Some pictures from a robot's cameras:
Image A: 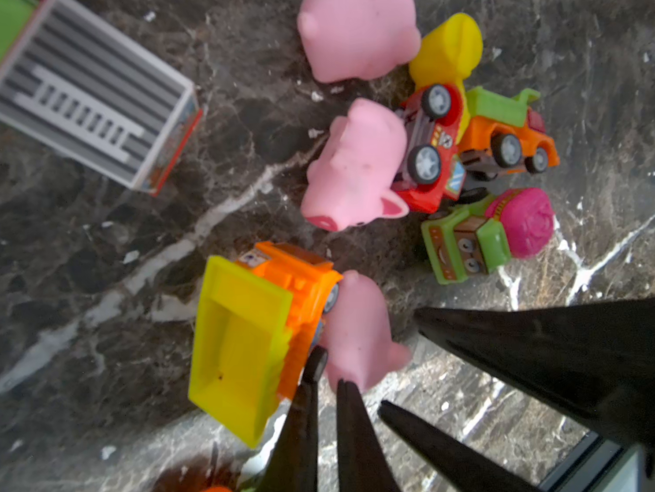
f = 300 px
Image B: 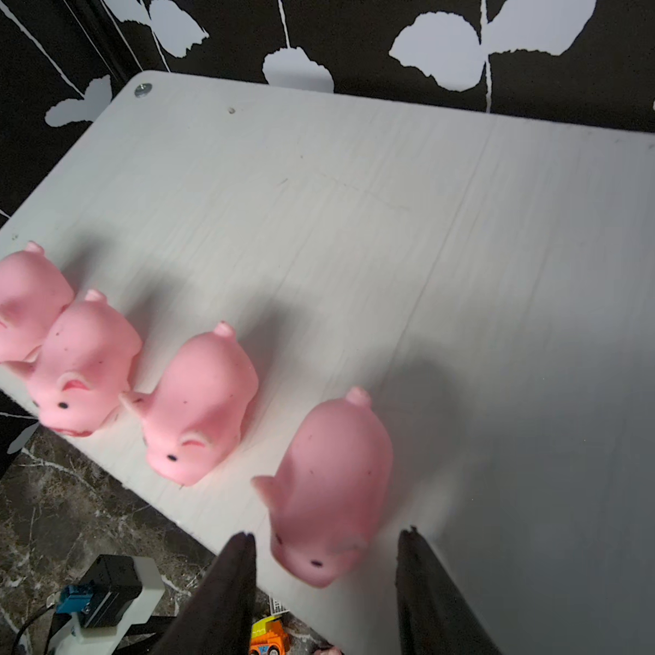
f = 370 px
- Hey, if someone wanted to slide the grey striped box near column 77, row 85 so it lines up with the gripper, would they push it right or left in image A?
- right
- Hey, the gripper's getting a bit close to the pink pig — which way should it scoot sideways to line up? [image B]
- left
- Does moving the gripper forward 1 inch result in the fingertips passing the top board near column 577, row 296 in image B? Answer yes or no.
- no
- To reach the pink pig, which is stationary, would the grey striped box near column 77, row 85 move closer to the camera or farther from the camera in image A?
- farther
